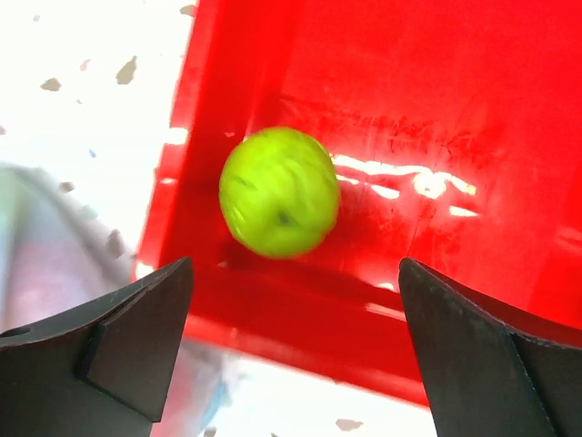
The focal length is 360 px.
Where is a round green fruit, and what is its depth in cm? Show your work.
Pixel: (279, 205)
Opposite edges: (279, 127), (279, 258)
Span in the image = 258 - 127 = 131 px
True span ≈ 6.8 cm
Distance from the camera = focal length * true span / span in the image = 360 * 6.8 / 131 = 18.7 cm
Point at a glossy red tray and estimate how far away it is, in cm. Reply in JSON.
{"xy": [509, 109], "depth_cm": 22.4}
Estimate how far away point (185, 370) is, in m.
0.223
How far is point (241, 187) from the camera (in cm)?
18.1
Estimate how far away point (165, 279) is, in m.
0.118
